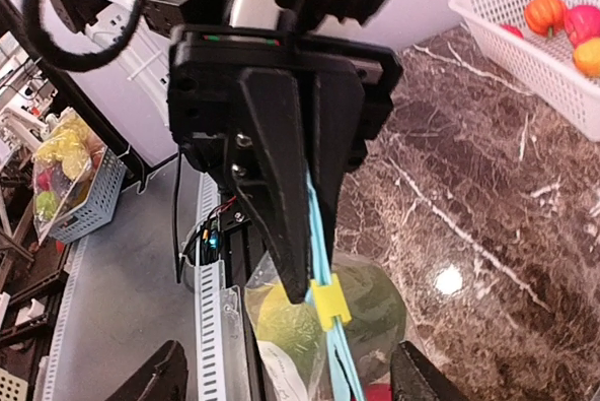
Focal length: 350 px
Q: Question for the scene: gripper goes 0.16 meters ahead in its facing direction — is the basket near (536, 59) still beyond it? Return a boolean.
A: true
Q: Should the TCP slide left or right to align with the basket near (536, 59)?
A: right
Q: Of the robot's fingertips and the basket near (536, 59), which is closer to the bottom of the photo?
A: the robot's fingertips
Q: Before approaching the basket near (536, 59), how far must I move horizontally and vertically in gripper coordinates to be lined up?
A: 0.291 meters to the right and 0.083 meters up
